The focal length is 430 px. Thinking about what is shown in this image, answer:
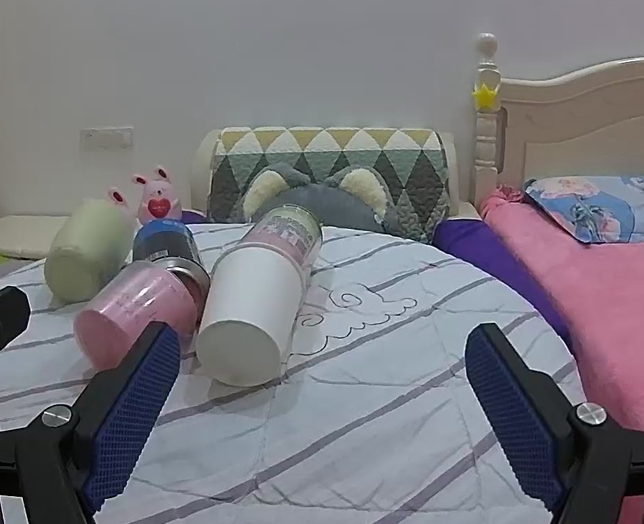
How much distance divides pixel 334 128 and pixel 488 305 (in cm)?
98.6

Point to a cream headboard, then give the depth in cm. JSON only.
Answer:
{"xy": [642, 136], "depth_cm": 113.5}

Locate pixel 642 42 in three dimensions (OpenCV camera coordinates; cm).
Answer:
(111.7, -71.8, 102.6)

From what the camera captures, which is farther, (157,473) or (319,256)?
(319,256)

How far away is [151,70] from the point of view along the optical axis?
126.8 centimetres

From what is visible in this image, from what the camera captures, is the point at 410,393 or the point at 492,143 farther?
the point at 492,143

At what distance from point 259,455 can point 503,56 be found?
4.311 feet

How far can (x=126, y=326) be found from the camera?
24.3 cm

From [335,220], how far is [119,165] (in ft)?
2.965

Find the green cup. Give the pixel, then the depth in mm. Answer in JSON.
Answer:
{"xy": [85, 258], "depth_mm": 338}

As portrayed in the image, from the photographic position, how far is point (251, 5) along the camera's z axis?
3.787 ft

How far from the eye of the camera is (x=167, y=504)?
0.168 metres

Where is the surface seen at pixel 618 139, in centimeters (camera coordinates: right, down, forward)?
(100.3, -38.3, 115.1)

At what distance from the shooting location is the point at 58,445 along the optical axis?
66 mm

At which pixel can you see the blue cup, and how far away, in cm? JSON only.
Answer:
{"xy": [165, 244], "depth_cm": 33.2}

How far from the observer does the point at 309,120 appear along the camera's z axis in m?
1.281

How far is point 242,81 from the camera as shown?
1253mm

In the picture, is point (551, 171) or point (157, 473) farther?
point (551, 171)

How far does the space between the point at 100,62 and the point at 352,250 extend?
133.8 cm

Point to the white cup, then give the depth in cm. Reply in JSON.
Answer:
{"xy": [256, 310], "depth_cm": 25.5}

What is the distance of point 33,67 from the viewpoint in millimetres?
1298

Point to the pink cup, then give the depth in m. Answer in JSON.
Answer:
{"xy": [134, 317], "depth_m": 0.251}
